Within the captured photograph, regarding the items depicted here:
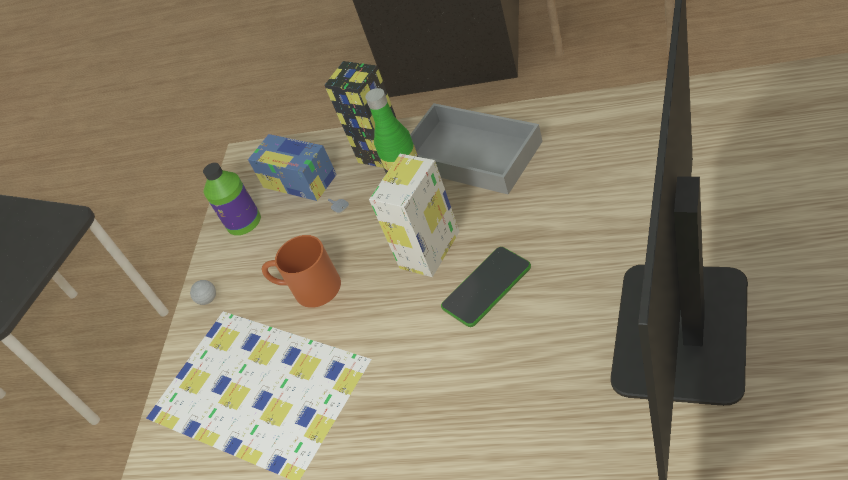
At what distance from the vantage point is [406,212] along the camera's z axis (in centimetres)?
127.0

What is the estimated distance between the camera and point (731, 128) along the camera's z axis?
1.43 meters

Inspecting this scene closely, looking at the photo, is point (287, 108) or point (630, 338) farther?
point (287, 108)

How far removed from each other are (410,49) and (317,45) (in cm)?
63.5

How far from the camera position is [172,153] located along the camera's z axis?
3.21 meters

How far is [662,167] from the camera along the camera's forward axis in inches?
34.48

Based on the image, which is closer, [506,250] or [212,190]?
[506,250]

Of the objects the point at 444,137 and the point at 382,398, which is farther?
the point at 444,137

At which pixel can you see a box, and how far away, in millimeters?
[415,214], 1293 millimeters

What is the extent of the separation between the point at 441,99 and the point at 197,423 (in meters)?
1.91

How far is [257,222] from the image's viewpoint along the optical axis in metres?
1.56

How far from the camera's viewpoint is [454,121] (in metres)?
1.60

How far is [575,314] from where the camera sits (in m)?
1.27

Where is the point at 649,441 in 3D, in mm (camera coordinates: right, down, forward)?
(286, 256, 1114)

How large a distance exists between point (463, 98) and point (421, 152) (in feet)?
4.79

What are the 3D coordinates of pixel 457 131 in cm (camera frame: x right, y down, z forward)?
(6.1, -19.6, 158.7)

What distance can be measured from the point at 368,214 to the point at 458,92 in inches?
62.67

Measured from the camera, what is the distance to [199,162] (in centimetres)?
313.7
